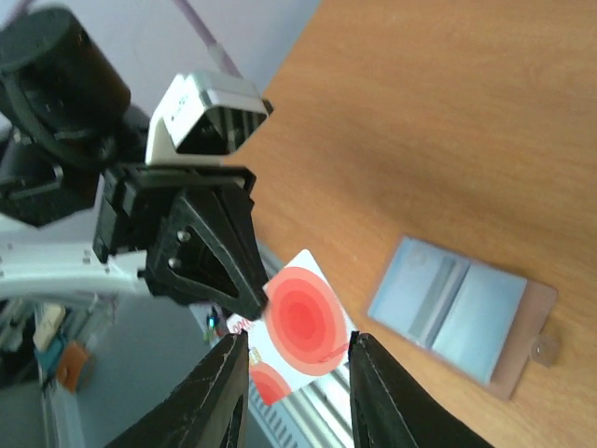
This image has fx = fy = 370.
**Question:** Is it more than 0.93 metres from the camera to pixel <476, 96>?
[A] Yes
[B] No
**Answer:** [B] No

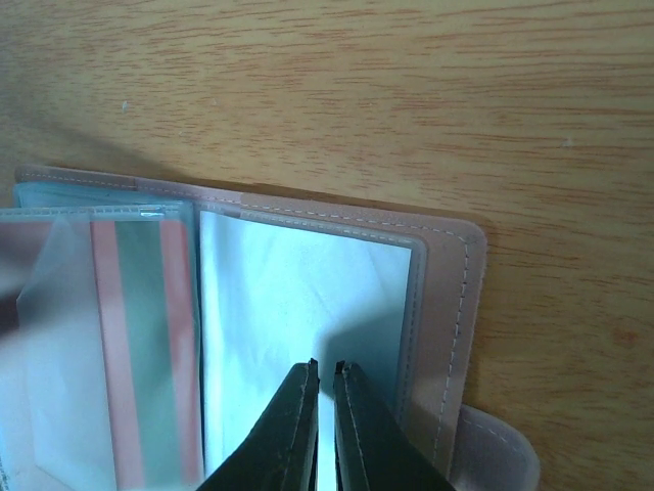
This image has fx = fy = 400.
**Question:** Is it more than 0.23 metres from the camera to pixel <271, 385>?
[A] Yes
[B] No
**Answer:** [B] No

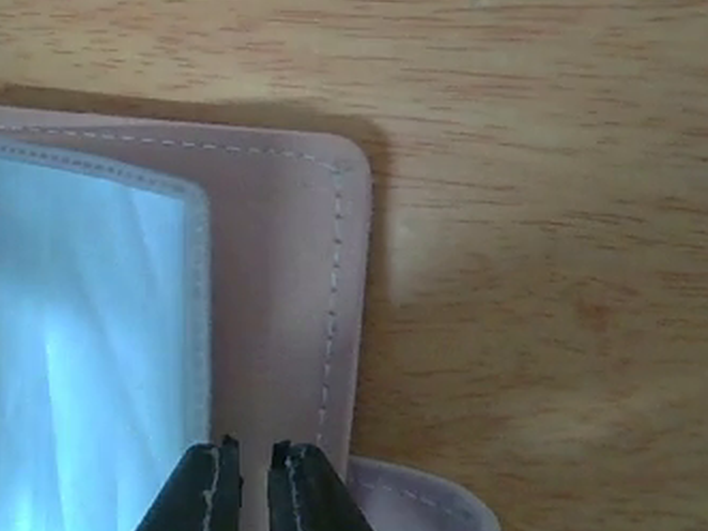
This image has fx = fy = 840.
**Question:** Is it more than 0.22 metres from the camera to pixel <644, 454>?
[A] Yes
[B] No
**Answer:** [B] No

